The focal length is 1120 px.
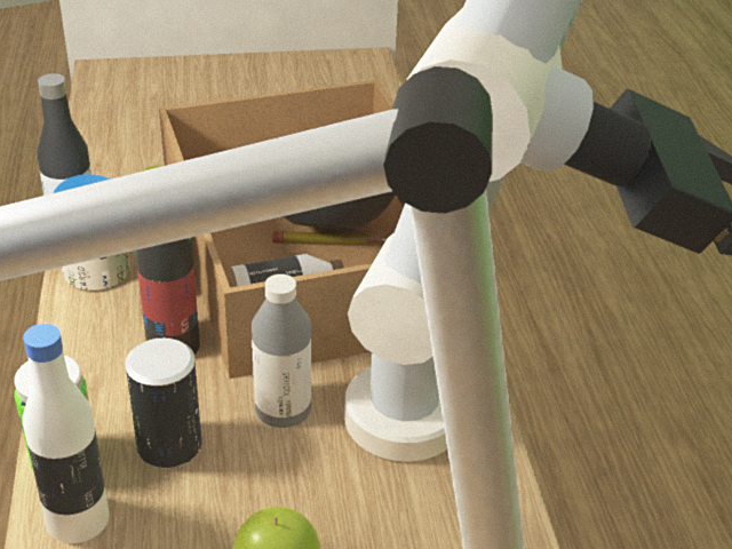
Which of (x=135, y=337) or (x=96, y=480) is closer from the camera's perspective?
(x=96, y=480)

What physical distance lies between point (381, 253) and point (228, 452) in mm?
260

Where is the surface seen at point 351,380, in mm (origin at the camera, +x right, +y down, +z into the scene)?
(-16, 116, 1230)

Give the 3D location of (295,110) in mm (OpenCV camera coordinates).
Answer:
(-95, -221, 1508)

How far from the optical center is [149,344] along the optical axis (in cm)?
108.3

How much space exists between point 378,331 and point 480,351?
1.362ft

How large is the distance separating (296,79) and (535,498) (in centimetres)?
89.6

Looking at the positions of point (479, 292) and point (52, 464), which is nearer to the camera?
point (479, 292)

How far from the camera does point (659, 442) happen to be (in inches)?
92.79

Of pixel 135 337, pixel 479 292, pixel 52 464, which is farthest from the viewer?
pixel 135 337

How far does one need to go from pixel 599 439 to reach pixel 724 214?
5.281ft

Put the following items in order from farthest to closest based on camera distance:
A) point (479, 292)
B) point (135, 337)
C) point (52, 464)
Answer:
point (135, 337) > point (52, 464) > point (479, 292)

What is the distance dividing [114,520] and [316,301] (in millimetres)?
308

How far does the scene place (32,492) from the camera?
3.573 ft

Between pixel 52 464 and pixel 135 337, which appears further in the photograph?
pixel 135 337

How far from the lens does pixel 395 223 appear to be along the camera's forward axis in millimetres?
1463

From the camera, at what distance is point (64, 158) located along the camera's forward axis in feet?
4.28

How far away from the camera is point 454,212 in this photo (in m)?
0.58

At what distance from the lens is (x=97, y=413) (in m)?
1.18

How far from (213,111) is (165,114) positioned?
0.07 metres

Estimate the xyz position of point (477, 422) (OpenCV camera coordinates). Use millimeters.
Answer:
(67, 88, 672)

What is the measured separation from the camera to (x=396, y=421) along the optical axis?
44.62 inches

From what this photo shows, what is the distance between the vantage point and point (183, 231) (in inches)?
23.64
